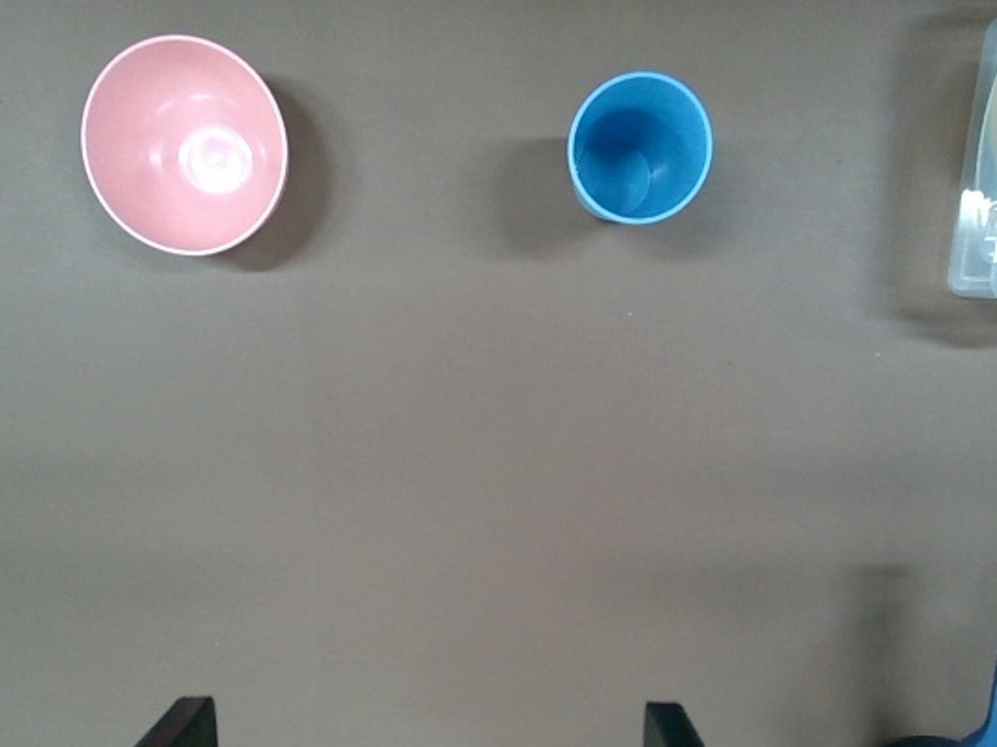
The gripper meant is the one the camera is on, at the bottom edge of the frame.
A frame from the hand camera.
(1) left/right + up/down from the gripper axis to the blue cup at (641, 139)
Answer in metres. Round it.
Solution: 0.12 m right; 0.23 m up
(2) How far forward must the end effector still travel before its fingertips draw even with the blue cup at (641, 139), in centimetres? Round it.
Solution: 36 cm
